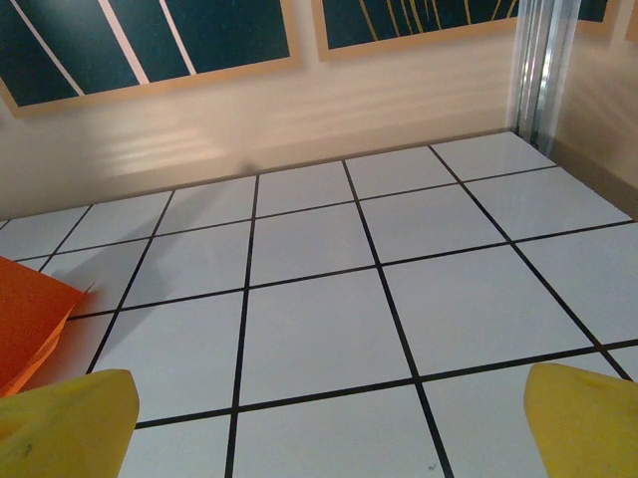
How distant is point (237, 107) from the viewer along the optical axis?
0.449 meters

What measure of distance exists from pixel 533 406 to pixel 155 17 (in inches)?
18.21

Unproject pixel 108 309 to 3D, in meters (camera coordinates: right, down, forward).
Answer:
(-0.161, 0.051, 0.300)

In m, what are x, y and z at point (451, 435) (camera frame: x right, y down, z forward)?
(0.063, 0.091, 0.185)

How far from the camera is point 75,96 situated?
1.411 feet

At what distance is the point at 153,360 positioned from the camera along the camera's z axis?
0.250 m

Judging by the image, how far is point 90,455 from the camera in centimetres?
7.8

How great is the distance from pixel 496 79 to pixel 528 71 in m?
0.033

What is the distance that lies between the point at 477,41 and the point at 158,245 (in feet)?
1.311

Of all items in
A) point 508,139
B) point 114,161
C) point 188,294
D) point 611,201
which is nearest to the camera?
point 188,294

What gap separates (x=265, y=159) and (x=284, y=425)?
0.346m

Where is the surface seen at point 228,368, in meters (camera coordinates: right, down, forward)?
(-0.054, 0.076, 0.237)

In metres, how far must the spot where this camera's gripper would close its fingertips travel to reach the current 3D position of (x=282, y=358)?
0.150

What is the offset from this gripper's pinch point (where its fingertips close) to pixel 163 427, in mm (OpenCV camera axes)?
(-86, 65, 118)

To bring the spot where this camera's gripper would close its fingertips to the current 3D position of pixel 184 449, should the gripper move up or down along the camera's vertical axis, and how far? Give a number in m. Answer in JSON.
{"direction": "down", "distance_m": 0.071}

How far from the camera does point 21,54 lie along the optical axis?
15.96 inches

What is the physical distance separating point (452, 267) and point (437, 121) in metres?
0.258

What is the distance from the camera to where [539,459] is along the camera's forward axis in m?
0.171

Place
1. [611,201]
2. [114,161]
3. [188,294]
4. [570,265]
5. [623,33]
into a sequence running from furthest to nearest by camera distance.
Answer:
[114,161], [611,201], [623,33], [188,294], [570,265]

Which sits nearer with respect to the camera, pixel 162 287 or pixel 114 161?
pixel 162 287

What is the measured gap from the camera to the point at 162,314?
0.286 metres

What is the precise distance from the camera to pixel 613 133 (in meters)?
0.362

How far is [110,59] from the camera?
41.5 cm

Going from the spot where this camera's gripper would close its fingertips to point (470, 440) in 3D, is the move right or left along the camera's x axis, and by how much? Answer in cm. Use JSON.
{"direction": "right", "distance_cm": 6.8}

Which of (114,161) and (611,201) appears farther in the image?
(114,161)

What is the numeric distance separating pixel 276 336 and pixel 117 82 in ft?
1.151

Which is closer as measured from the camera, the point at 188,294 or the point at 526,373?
the point at 526,373
